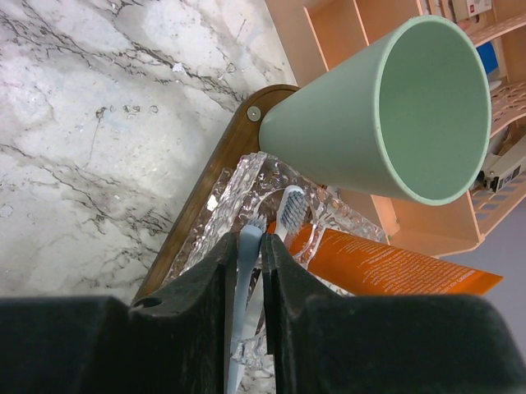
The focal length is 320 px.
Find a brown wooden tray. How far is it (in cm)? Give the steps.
Location: (240, 139)
Opposite edges: (138, 298), (277, 85)
Size in pixels = sqrt((277 - 138)^2 + (298 - 85)^2) = 254 px
Physical size: about 18.5 cm
Depth = focal length * physical size / size in pixels = 320 * 18.5 / 254 = 23.3 cm
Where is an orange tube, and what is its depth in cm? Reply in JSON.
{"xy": [366, 267], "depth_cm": 15.5}
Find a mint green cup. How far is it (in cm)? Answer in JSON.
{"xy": [393, 125], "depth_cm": 21.0}
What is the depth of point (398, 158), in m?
0.202
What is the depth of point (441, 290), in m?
0.131
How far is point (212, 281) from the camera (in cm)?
8.9
